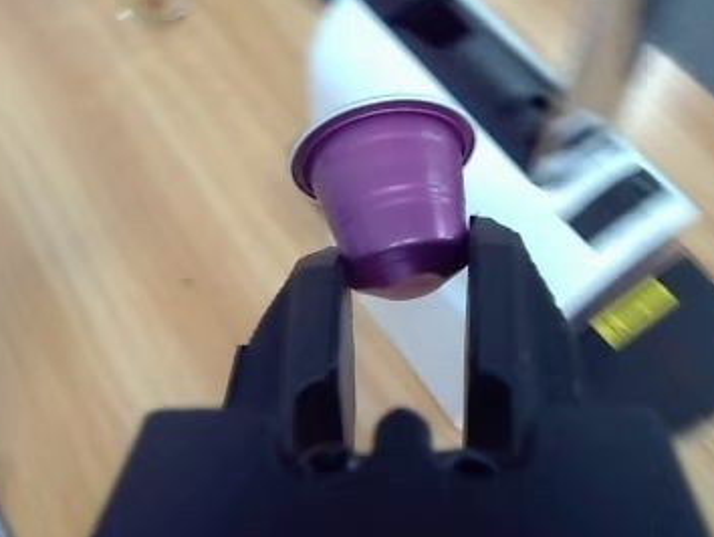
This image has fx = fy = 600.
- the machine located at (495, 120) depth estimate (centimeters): 26.5
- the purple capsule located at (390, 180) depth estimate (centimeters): 10.5
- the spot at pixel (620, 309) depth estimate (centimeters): 27.9
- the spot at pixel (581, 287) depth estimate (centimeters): 23.8
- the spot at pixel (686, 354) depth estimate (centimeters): 26.9
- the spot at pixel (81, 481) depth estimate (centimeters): 39.6
